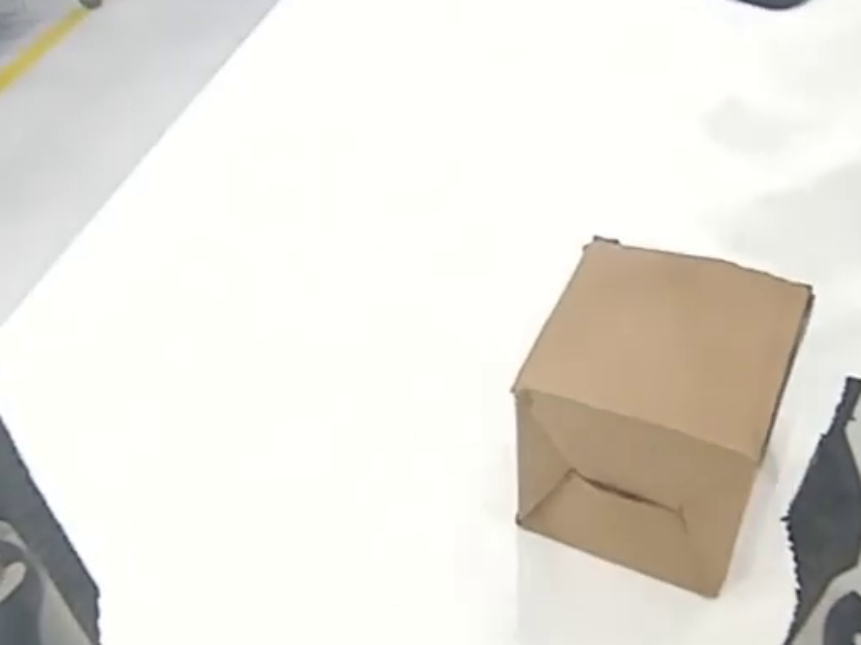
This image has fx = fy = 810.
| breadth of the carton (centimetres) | 7.7 |
